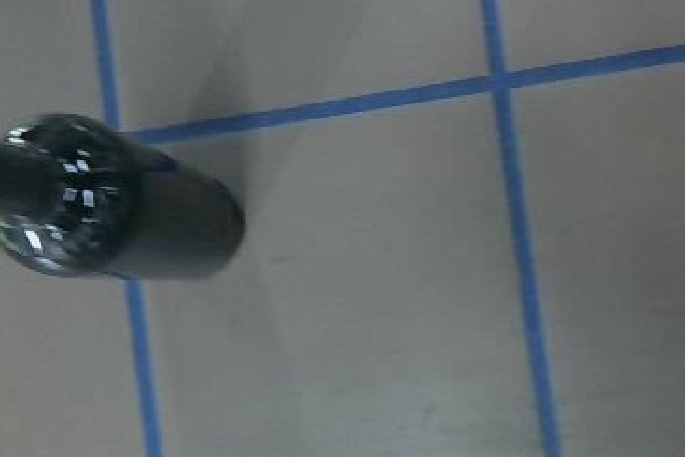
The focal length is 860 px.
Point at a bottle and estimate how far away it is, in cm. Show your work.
Position in the image: (79, 200)
Endpoints: (20, 262), (89, 119)
Span in the image = sqrt((89 - 20)^2 + (262 - 119)^2) = 159 px
True span: about 6.6 cm
Distance = focal length * true span / span in the image = 860 * 6.6 / 159 = 35.7 cm
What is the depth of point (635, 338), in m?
0.50
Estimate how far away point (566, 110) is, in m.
0.50
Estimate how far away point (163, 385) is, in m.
0.53
